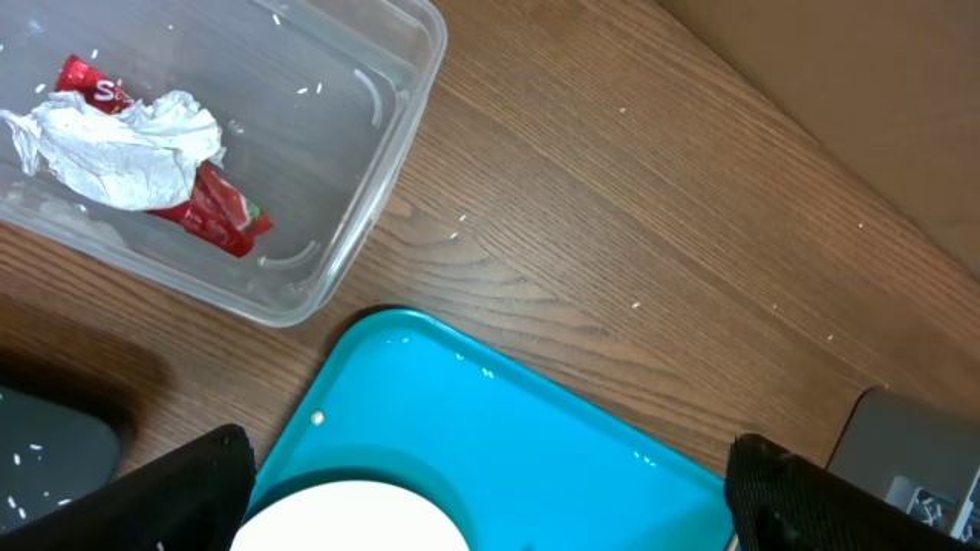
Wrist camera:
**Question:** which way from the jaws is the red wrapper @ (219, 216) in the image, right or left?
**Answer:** Left

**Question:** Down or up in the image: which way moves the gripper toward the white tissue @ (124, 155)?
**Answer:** Up

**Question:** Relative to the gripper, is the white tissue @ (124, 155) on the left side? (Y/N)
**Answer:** Y

